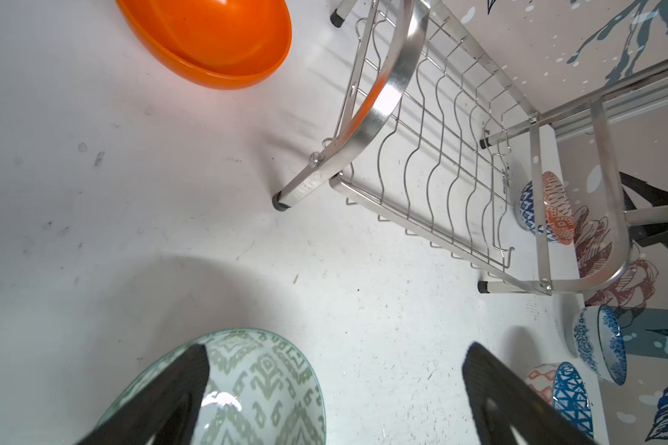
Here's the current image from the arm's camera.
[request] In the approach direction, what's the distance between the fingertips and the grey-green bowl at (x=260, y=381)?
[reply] Roughly 5.3 centimeters
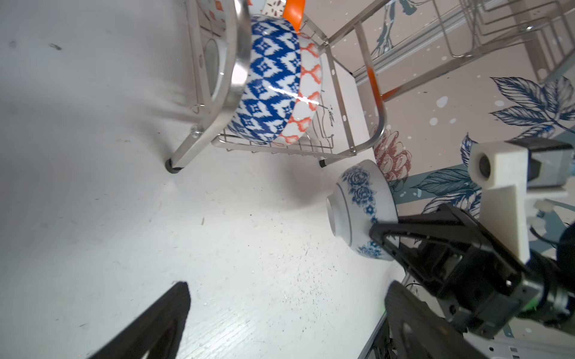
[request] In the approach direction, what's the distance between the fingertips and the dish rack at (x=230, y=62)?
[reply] Roughly 8.3 centimeters
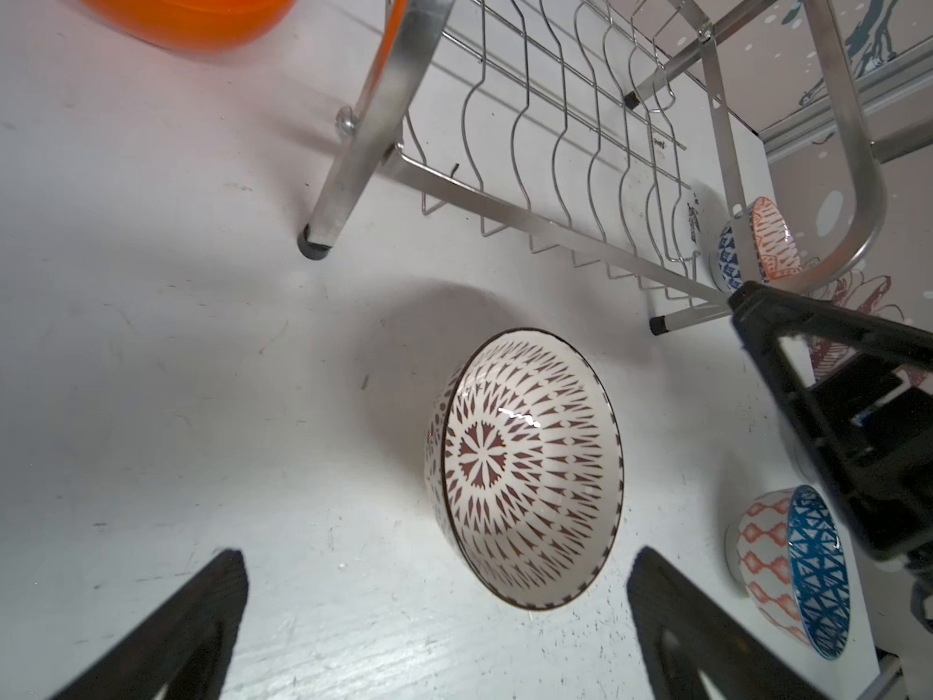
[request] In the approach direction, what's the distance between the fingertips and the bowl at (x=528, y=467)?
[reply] Roughly 11.1 centimeters
